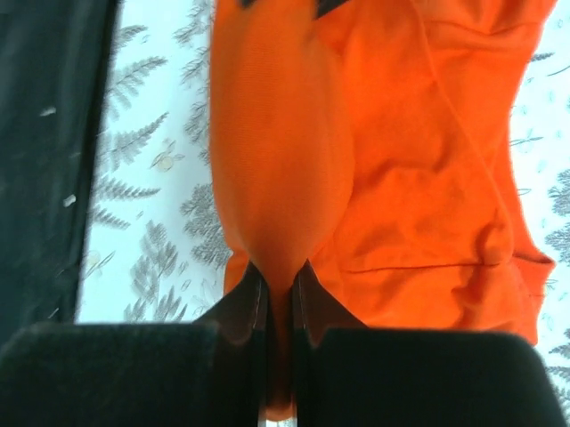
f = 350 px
How far away does the surface at <133, 74> sit from the point where this was shot?
(A) 3.3in (B) 5.0in (C) 7.6in
C
Depth reading at the surface at <38, 86>?
(A) 7.7in (B) 15.7in (C) 32.1in
A
Using depth, how far is the surface at <539, 345> from the surface at <38, 86>?
(A) 13.1in (B) 6.1in
A
Estimate how far from the lens the surface at <539, 345> is.
(A) 8.3in (B) 3.5in (C) 5.4in
A
